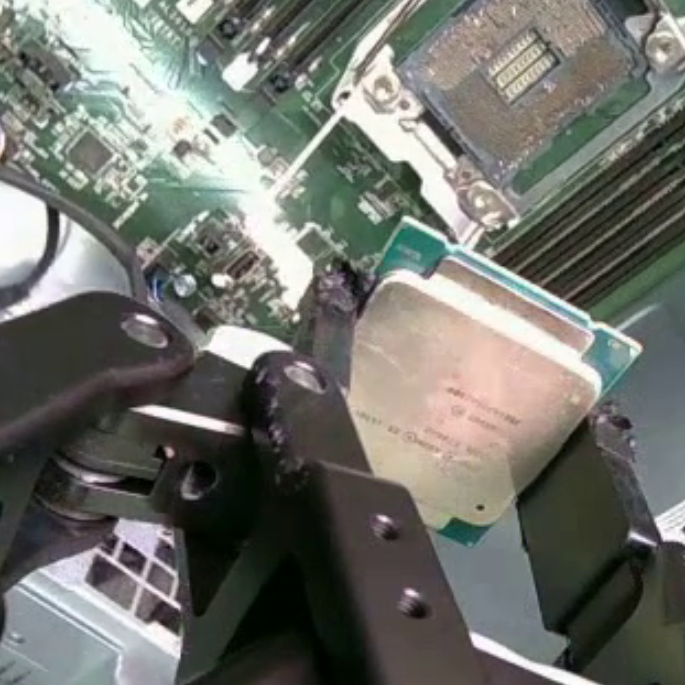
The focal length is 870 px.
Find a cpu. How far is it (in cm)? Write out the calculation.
Location: (468, 410)
Opposite edges: (354, 331), (558, 449)
Apparent size = √((558 - 354)² + (449 - 331)²) = 236 px
Real size ≈ 4.1 cm
Depth = focal length · real size / apparent size = 870 · 4.1 / 236 = 15.1 cm
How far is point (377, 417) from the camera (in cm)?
14.9
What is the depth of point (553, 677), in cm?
9.3
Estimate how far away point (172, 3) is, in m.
0.258
